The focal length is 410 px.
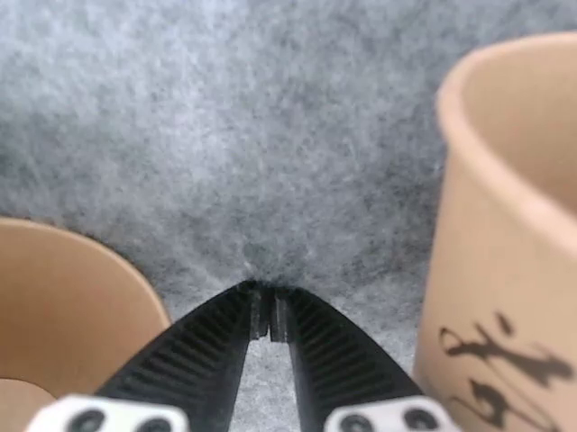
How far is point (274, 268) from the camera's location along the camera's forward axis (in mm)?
190

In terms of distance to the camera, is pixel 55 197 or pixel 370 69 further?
pixel 55 197

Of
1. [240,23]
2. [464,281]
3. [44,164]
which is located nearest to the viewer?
[464,281]

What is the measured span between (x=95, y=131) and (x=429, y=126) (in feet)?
0.421

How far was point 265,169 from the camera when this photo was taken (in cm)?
16.5

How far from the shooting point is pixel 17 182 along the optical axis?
0.167m

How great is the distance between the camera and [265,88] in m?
0.148

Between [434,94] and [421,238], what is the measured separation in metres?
0.064

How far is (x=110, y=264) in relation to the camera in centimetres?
16.3

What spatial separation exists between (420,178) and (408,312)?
0.074 meters

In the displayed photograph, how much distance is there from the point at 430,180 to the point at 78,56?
5.50 inches

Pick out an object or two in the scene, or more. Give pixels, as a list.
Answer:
- printed cup (496, 271)

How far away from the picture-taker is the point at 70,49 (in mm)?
140

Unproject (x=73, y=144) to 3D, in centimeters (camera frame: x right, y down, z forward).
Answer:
(-8.7, -2.8, 15.9)

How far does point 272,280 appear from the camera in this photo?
0.193 meters

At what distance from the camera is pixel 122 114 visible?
0.152 metres

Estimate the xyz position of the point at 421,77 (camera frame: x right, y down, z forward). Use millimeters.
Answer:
(45, -50, 148)

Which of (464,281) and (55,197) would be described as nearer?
(464,281)
